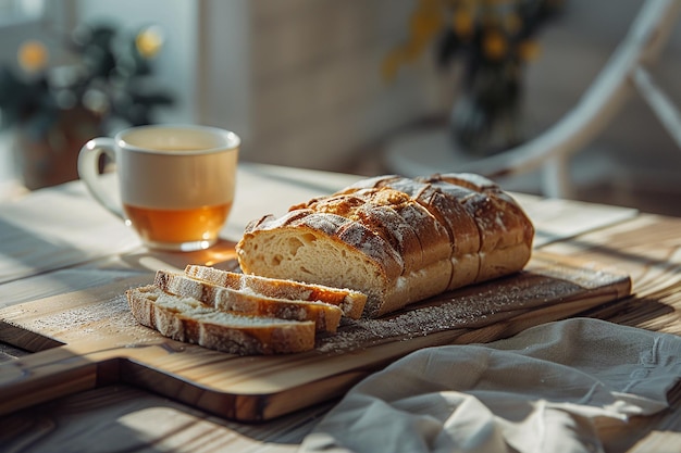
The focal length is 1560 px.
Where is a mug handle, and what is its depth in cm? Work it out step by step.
Pixel: (93, 172)
Endpoints: (91, 139), (113, 213)
Size in the image = sqrt((113 - 91)^2 + (213 - 139)^2) = 77 px
True size ≈ 5.5 cm
Depth = focal length * true size / size in the image = 1560 * 5.5 / 77 = 111.4 cm
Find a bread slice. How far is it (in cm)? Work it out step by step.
Pixel: (217, 324)
Endpoints: (129, 304), (312, 345)
Size in the image = sqrt((312 - 129)^2 + (345 - 304)^2) = 188 px
True size ≈ 10.5 cm
Depth = focal length * true size / size in the image = 1560 * 10.5 / 188 = 87.1 cm
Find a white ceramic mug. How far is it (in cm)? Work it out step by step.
Pixel: (168, 181)
Endpoints: (78, 160), (233, 198)
Size in the image = sqrt((233 - 78)^2 + (198 - 160)^2) = 160 px
True size ≈ 10.9 cm
Depth = focal length * true size / size in the image = 1560 * 10.9 / 160 = 106.3 cm
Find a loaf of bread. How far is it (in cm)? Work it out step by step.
Pixel: (393, 239)
Endpoints: (238, 250), (532, 228)
Size in the image = sqrt((532 - 238)^2 + (250 - 228)^2) = 295 px
True size ≈ 18.4 cm
Depth = focal length * true size / size in the image = 1560 * 18.4 / 295 = 97.3 cm
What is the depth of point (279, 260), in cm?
97.4
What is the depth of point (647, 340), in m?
0.91
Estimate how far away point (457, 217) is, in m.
1.00
